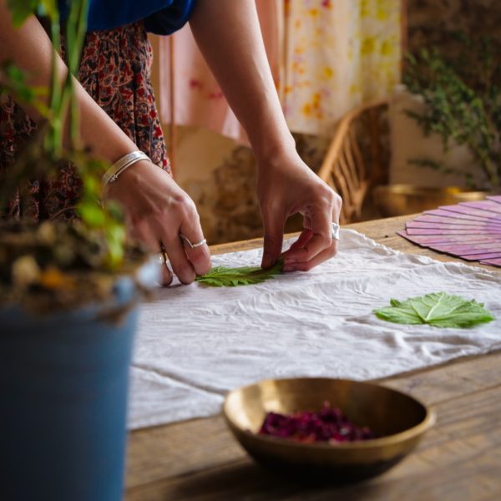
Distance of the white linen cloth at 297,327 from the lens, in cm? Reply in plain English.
The camera is separated from the white linen cloth at 297,327 by 132.4 cm.
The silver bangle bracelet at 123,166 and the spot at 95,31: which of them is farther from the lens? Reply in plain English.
For the silver bangle bracelet at 123,166 versus the spot at 95,31, the deeper object is the spot at 95,31.
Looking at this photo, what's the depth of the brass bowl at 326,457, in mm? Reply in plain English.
The camera is separated from the brass bowl at 326,457 by 905 mm.
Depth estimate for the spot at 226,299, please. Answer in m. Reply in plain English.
The z-distance from the camera to the spot at 226,299 is 1.448 m.
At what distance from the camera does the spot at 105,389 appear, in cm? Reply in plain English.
The spot at 105,389 appears at a camera distance of 84.9 cm.
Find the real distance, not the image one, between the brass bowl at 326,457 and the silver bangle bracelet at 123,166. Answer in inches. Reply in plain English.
The silver bangle bracelet at 123,166 lies at a distance from the brass bowl at 326,457 of about 24.7 in.
